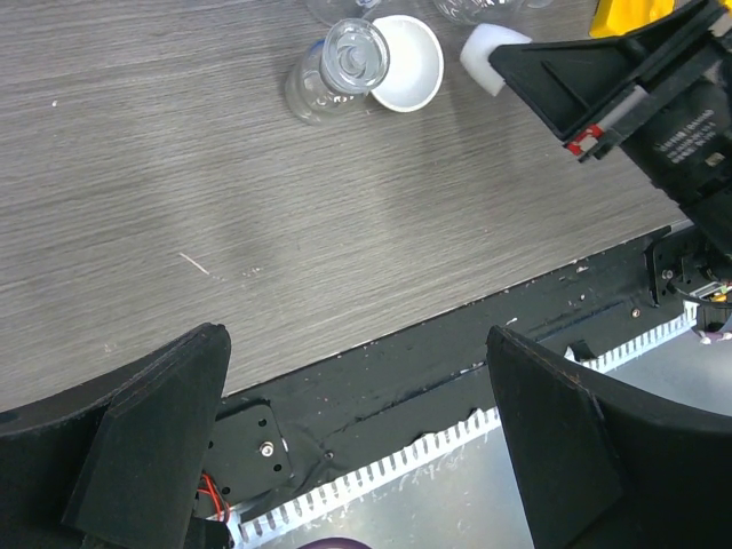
Distance of the point at (253, 387) from camera < 0.2 m? Answer: No.
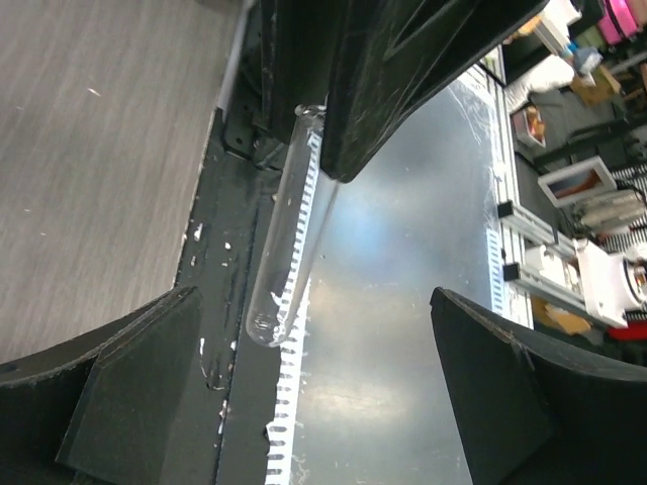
Distance of the point at (579, 84) from camera < 1 m? Answer: No.
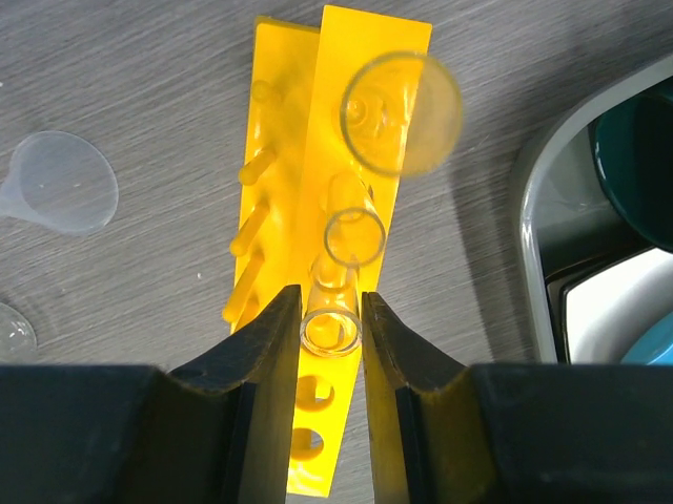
Distance of the point at (222, 257) from camera < 0.16 m? Answer: No.
